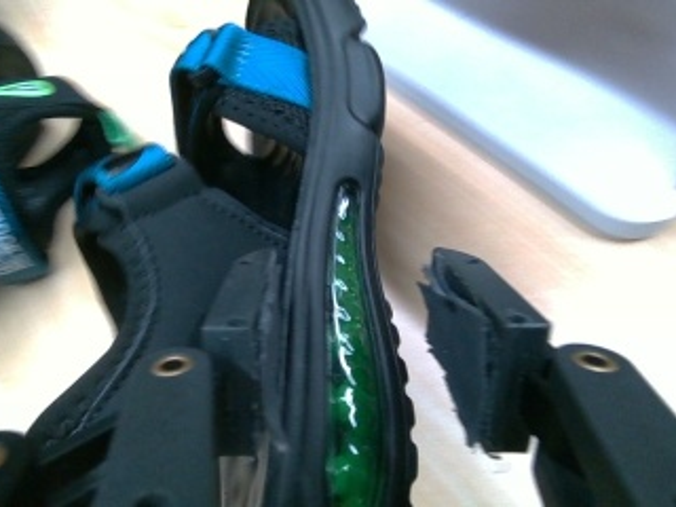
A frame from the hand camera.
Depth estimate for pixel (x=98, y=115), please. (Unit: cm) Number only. 19.7
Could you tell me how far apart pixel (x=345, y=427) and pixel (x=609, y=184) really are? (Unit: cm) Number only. 17.1
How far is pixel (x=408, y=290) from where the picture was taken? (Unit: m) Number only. 0.186
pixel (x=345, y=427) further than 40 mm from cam yes
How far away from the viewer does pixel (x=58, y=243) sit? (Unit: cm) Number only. 20.5
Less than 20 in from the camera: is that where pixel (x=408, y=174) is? yes
